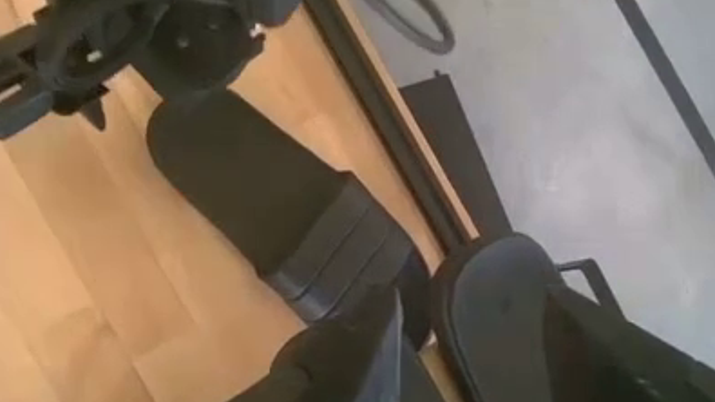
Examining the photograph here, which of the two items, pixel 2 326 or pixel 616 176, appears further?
pixel 616 176

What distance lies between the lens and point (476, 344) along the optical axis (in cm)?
29.0

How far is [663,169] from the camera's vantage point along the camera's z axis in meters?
1.620

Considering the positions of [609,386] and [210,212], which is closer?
[609,386]

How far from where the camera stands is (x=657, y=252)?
5.124 feet

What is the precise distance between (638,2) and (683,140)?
0.437 m

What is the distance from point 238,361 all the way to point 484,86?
123.2cm

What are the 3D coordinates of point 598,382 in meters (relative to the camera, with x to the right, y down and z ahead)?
(0.033, 0.024, 0.075)

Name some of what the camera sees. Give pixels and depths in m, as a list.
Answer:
- wooden tabletop [0,285]: 0.403 m
- black slide [290,201]: 0.425 m

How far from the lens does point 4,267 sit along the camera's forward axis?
406 millimetres

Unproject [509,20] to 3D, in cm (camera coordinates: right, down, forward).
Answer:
(41.4, -48.7, 157.3)

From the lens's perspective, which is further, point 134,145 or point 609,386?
point 134,145

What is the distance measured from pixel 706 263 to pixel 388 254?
153.7cm

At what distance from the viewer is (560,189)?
1513 millimetres

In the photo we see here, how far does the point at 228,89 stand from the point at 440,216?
192mm

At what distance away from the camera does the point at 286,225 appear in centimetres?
41.8

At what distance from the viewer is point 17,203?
1.361 feet

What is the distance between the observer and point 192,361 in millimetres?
423
